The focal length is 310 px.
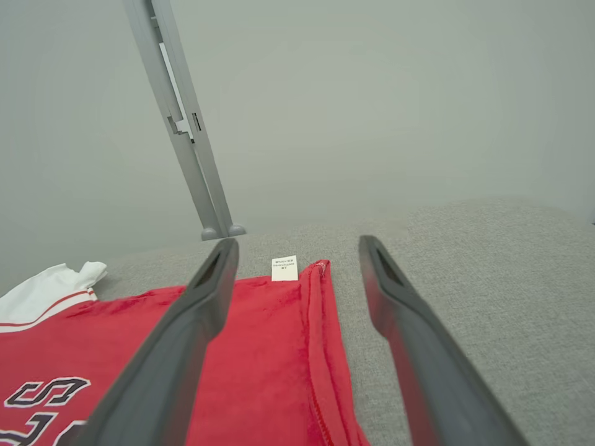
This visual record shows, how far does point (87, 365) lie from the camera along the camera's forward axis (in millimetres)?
246

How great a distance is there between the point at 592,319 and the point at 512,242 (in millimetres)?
109

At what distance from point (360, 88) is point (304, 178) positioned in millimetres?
214

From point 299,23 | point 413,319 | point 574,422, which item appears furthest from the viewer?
point 299,23

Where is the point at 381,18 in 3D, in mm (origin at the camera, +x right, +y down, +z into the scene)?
(152, -367, 548)

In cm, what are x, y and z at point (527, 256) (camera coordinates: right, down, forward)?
(22.8, 3.3, 30.6)

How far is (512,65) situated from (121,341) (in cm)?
77.9

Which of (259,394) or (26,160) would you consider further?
(26,160)

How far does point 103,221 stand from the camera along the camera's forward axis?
2.358 ft

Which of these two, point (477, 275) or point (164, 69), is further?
point (164, 69)

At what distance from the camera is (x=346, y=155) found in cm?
66.5

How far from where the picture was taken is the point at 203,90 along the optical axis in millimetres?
591

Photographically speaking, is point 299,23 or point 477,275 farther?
point 299,23

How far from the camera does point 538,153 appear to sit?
67.9cm

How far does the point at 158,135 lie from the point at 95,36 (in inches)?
7.99

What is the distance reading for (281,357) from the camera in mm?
229

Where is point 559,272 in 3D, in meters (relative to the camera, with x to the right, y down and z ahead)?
(0.240, 0.045, 0.281)

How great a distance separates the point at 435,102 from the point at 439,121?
41 millimetres

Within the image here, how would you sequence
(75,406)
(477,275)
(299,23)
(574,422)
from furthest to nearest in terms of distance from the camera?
(299,23)
(477,275)
(75,406)
(574,422)

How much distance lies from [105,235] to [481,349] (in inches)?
31.45

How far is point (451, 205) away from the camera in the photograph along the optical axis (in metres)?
0.42

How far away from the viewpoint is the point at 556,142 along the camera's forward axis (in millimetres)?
669

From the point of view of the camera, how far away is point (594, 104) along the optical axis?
2.077 feet
